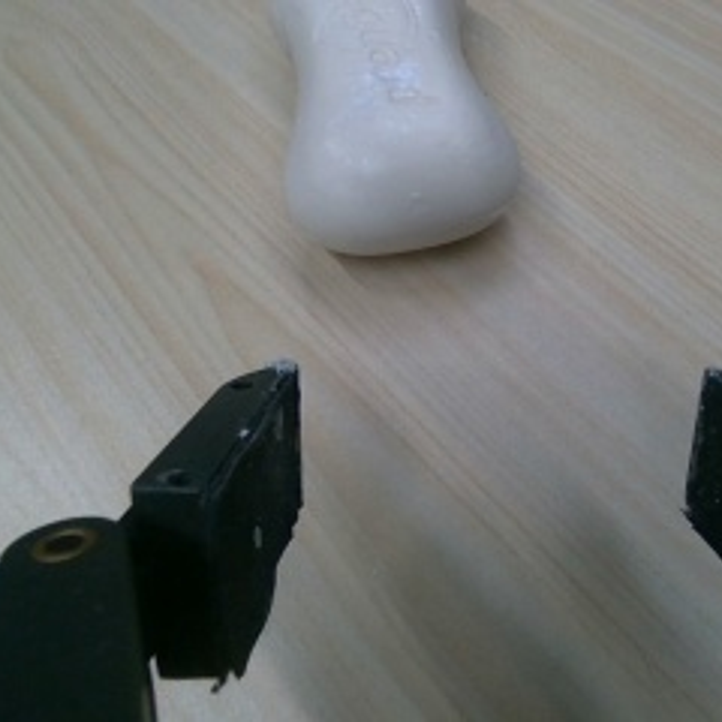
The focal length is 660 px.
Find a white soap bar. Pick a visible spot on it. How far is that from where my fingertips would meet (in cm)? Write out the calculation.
Where the fingertips would meet: pixel (483, 398), depth ~ 11.2 cm
White soap bar: pixel (404, 172), depth ~ 13.3 cm
Forward = object depth - fingertip depth = 13.3 - 11.2 = 2.1 cm
Right of the fingertips ~ -1.4 cm
Down from the fingertips ~ -4.5 cm
Distance = sqrt(forward**2 + right**2 + down**2) = sqrt(2.1**2 + (-1.4)**2 + (-4.5)**2) = 5.2 cm
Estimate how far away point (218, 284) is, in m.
0.153
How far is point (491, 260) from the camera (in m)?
0.152
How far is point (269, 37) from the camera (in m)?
0.184
